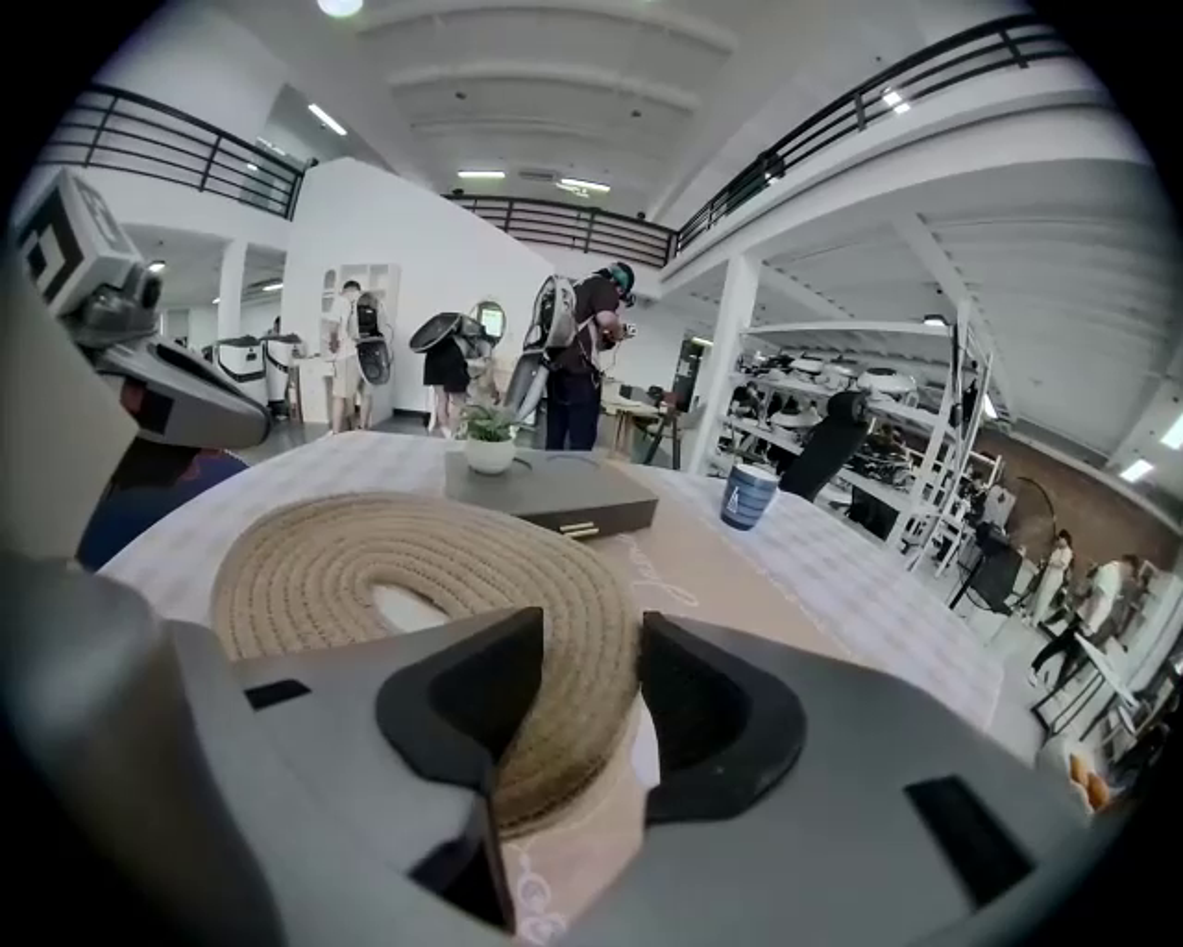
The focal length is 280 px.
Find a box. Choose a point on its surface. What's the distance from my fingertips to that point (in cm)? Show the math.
Where the fingertips would meet: pixel (576, 609), depth ≈ 10.7 cm
Box: pixel (553, 494), depth ≈ 30.4 cm
Ahead = object depth − fingertip depth = 30.4 − 10.7 = 19.7 cm
Right of the fingertips ≈ -3.7 cm
Down from the fingertips ≈ -3.5 cm
Total distance = √(ahead² + right² + down²) = √(19.7² + (-3.7)² + (-3.5)²) = 20.3 cm
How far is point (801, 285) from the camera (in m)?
2.621
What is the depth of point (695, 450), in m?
2.796
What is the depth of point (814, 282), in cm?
244.2
